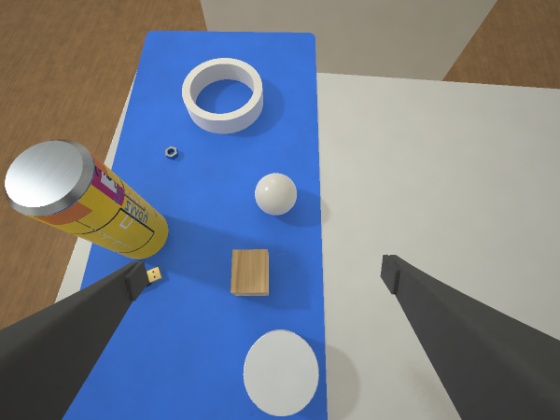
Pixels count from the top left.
nearer to lens (the cylinder at pixel column 281, row 372 / the ball at pixel column 275, row 194): the cylinder
distance from the ball at pixel column 275, row 194 to the block at pixel column 250, row 273: 0.076 m
the can at pixel column 83, row 199 depth estimate: 0.167 m
further back: the nut at pixel column 169, row 151 or the block at pixel column 250, row 273: the nut
point column 549, row 306 depth estimate: 0.269 m
